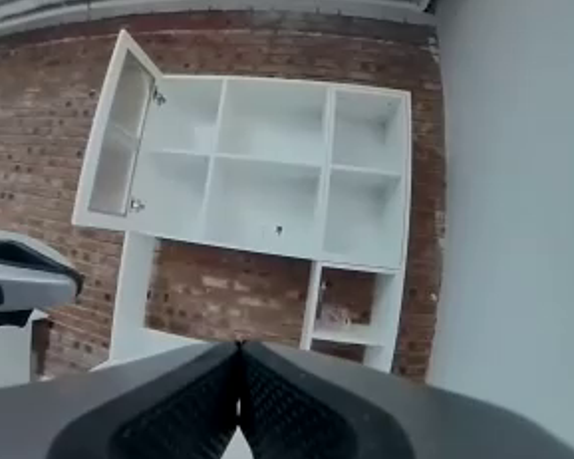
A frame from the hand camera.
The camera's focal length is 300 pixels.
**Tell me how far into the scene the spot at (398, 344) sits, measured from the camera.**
It's 1.3m away.

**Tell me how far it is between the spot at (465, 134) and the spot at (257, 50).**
My estimate is 1.1m.

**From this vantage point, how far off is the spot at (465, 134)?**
It's about 1.2m away.

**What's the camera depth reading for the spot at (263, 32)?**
It's about 1.4m away.

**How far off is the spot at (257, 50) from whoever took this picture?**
The spot at (257, 50) sits about 1.4m away.

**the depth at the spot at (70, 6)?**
Maybe 1.2m.

